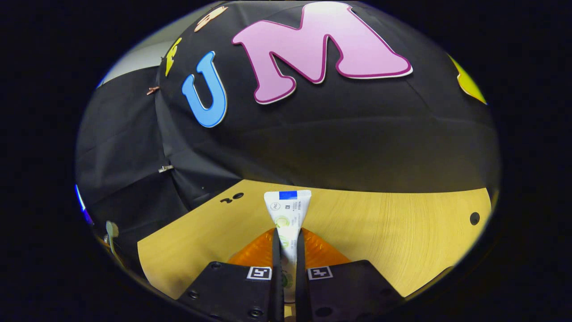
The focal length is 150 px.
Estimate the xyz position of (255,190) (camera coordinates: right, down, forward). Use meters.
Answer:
(-0.136, 0.127, 0.619)

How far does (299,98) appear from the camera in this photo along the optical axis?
0.930 ft

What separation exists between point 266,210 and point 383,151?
38.8cm

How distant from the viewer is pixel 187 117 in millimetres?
571

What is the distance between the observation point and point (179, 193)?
0.802m

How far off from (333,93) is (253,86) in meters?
0.205

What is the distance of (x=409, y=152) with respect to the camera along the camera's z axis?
0.730 ft

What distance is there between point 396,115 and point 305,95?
193mm

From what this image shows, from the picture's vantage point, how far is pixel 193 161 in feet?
2.555

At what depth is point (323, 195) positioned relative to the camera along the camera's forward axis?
427 mm

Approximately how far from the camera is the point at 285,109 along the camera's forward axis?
0.318 metres

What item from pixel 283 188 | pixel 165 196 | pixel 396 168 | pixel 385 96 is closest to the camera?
pixel 385 96

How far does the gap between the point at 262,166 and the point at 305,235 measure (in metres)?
0.434

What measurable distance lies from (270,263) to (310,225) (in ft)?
0.874

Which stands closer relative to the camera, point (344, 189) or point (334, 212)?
point (334, 212)

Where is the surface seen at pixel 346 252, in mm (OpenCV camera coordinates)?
(113, 187, 204)

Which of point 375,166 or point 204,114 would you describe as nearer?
point 375,166

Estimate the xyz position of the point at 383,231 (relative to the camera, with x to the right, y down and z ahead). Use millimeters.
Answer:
(199, 155, 212)

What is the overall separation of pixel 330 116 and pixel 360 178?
0.651 ft

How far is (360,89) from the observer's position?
0.207 m

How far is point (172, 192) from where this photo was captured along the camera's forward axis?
2.449 ft

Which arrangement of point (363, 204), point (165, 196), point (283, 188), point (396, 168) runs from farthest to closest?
point (165, 196) > point (283, 188) > point (363, 204) > point (396, 168)
